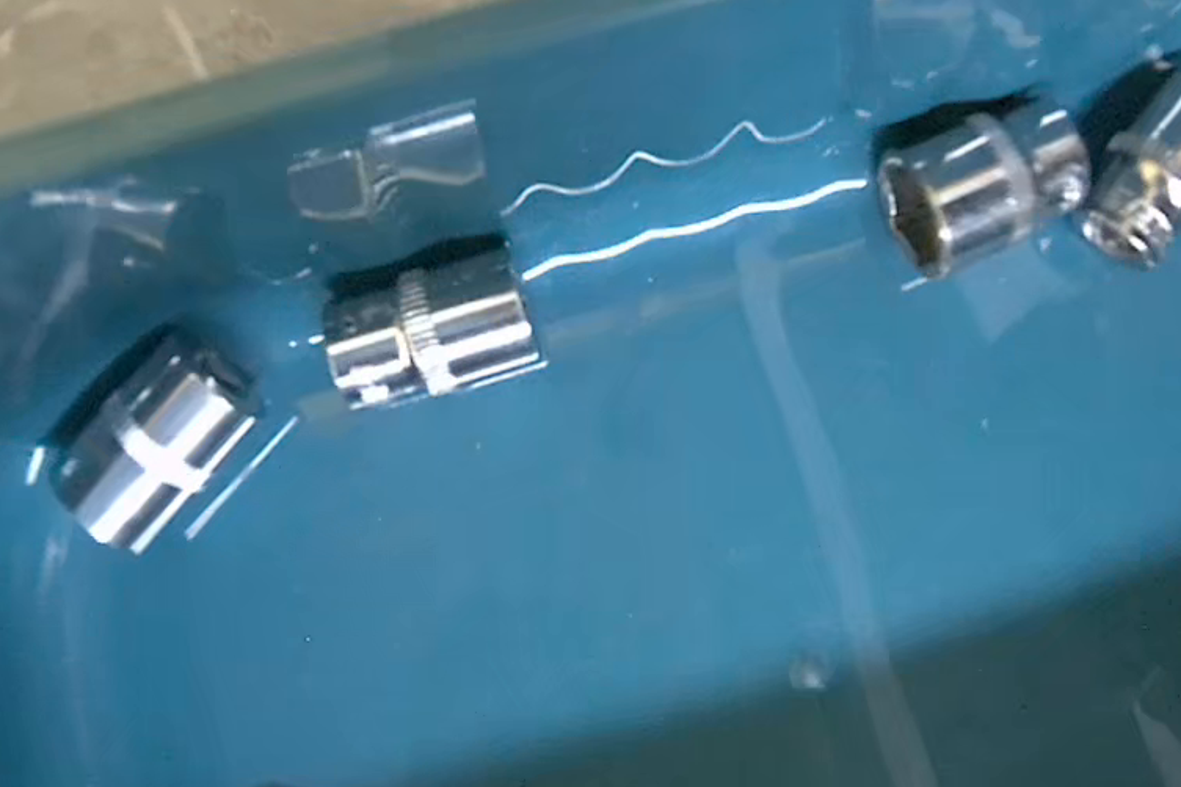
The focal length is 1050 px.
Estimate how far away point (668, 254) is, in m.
0.16
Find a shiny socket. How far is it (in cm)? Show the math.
Pixel: (999, 174)
Edges: (890, 226), (1079, 134)
Size in the image = √((1079 − 890)² + (226 − 134)²) = 210 px
Real size ≈ 3.1 cm
Depth = focal length × real size / size in the image = 1050 × 3.1 / 210 = 15.5 cm
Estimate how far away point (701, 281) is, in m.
0.17
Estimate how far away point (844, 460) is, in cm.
17.2
